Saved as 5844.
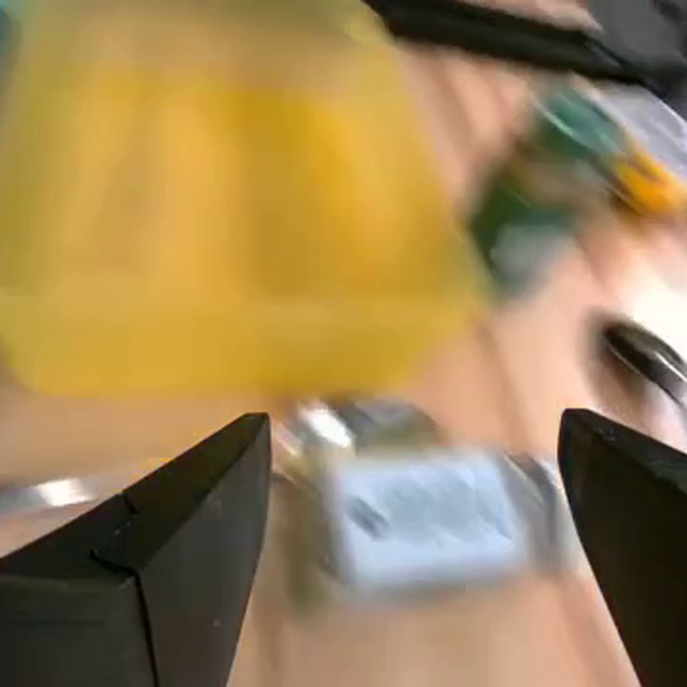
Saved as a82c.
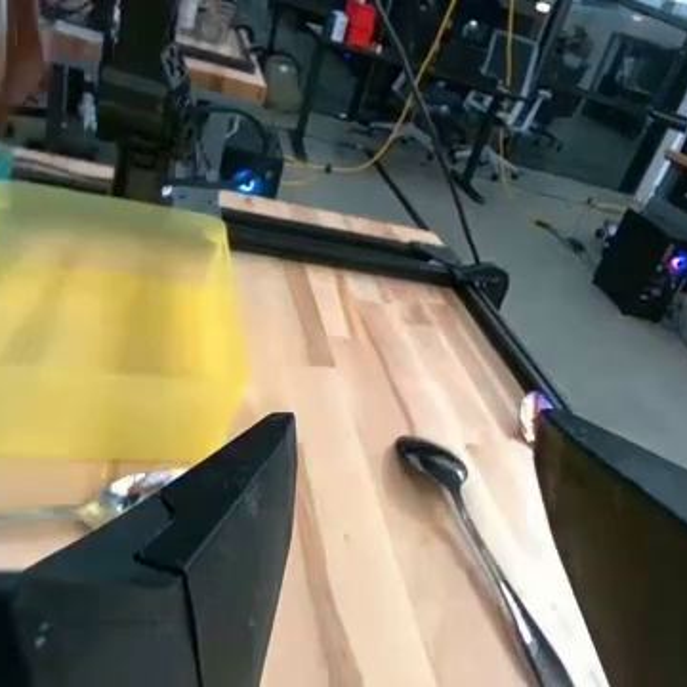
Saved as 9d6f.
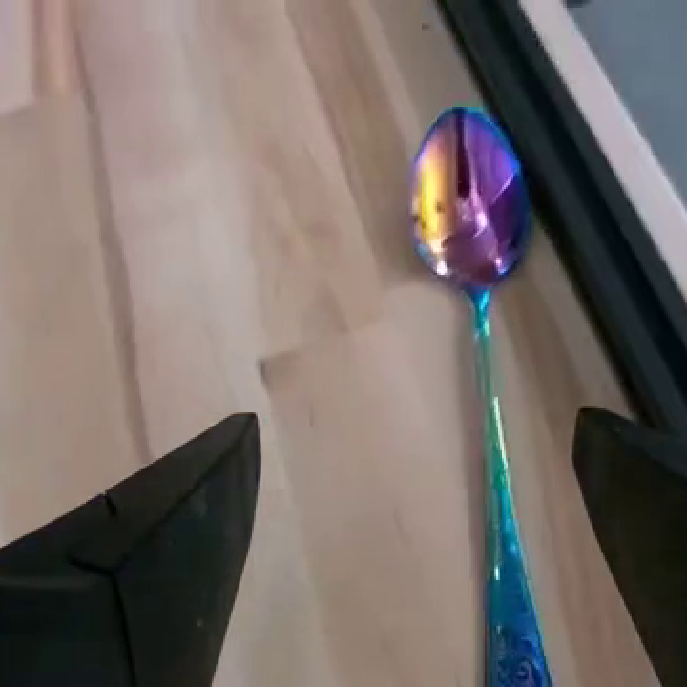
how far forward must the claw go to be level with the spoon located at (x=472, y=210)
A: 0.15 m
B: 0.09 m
B
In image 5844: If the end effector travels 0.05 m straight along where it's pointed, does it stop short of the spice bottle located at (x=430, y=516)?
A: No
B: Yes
B
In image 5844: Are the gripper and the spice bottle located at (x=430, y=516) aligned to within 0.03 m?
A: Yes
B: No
B
